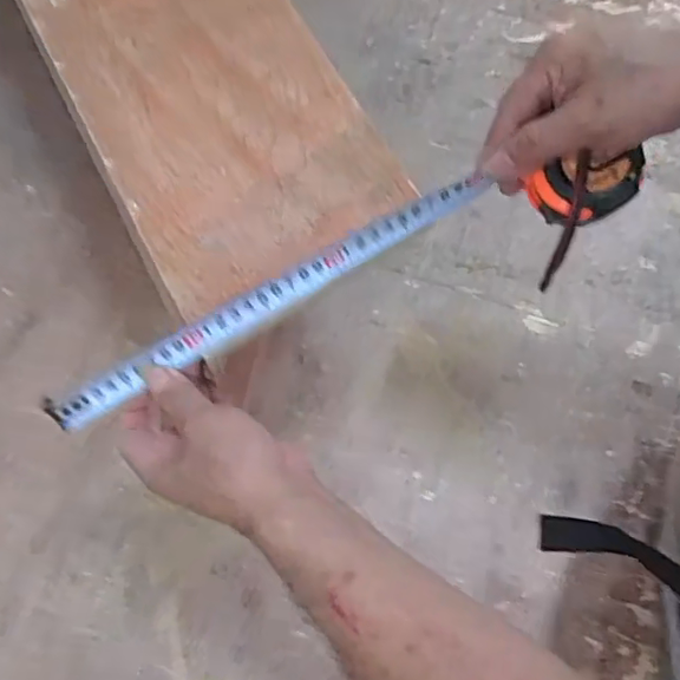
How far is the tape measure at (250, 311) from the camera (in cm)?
41.2
